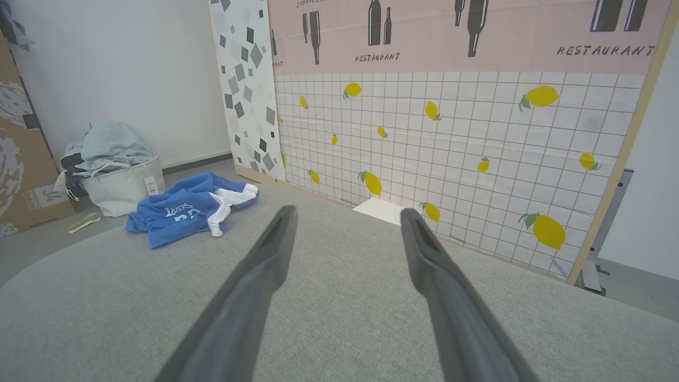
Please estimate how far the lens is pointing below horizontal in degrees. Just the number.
23
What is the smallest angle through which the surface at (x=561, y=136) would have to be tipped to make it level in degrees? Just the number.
88
